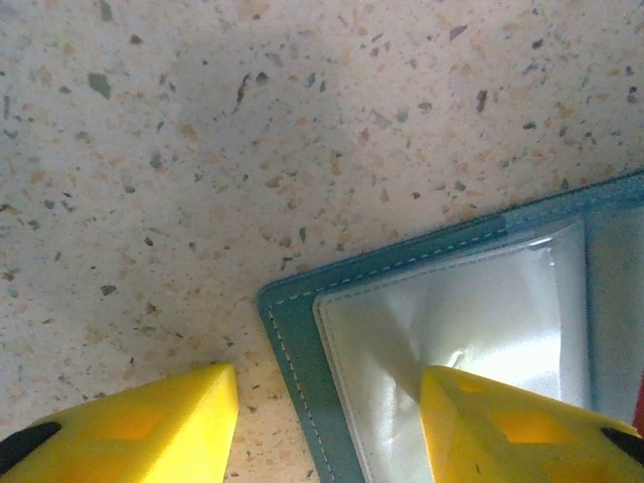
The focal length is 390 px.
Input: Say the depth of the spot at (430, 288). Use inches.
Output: 3.6
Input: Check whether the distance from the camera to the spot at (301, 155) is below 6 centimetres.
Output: No.
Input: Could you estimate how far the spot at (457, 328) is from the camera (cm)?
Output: 9.6
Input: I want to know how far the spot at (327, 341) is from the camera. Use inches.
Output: 3.6
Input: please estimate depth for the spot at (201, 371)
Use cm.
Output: 8.4
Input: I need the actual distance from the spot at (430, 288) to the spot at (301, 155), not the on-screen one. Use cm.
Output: 4.3
